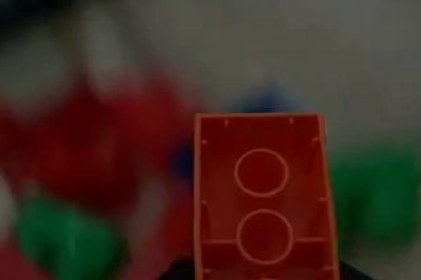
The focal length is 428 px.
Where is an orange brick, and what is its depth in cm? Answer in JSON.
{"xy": [267, 255], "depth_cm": 9.6}
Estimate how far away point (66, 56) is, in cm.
34.9
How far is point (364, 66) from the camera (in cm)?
26.1
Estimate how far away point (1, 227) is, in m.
0.255
